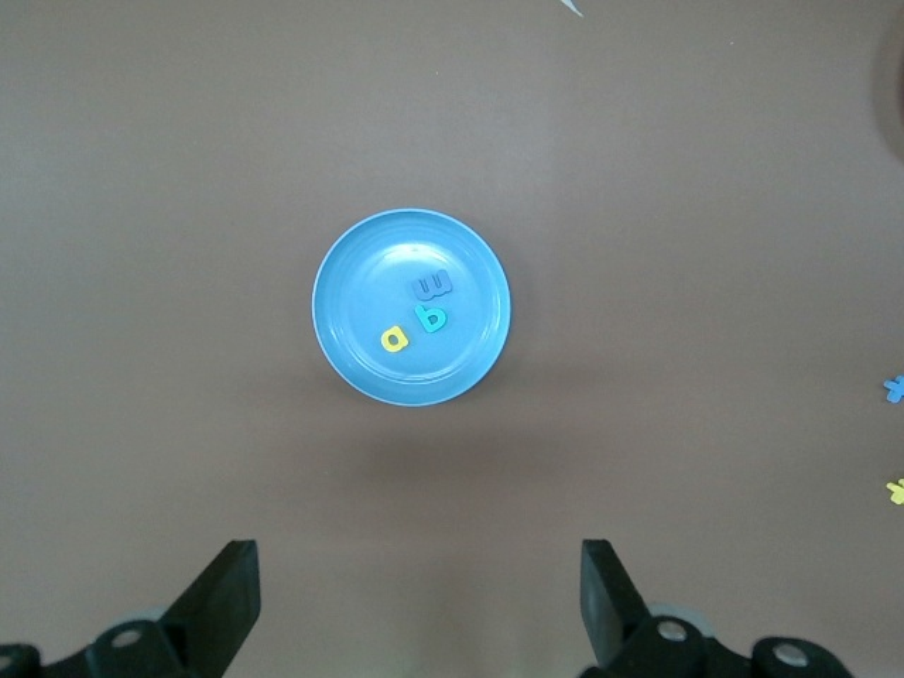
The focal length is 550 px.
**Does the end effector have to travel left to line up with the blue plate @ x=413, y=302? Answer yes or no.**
Yes

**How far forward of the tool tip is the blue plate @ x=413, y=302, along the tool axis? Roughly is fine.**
The blue plate @ x=413, y=302 is 0.40 metres ahead.

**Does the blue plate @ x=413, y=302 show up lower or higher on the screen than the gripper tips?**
In the 2D image, the blue plate @ x=413, y=302 appears higher than the gripper tips.

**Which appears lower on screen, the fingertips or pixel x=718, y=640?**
In the image, pixel x=718, y=640 appears lower than the fingertips.

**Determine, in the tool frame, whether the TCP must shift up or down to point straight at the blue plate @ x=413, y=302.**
Move up.

